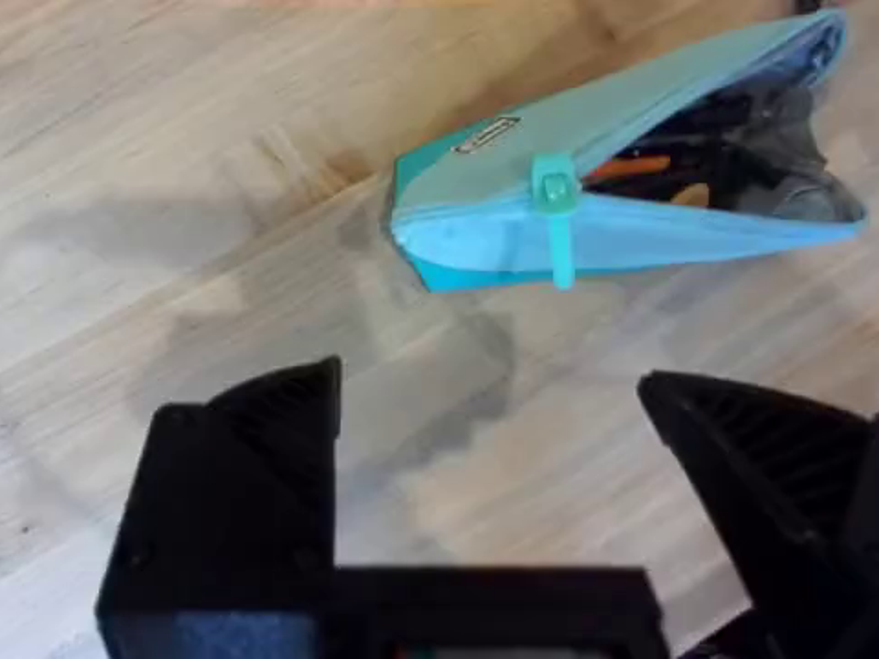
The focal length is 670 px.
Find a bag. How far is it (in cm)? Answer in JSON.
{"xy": [528, 204], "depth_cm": 28.5}
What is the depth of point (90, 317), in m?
0.340
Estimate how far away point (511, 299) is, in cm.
38.5
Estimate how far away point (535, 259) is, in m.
0.343
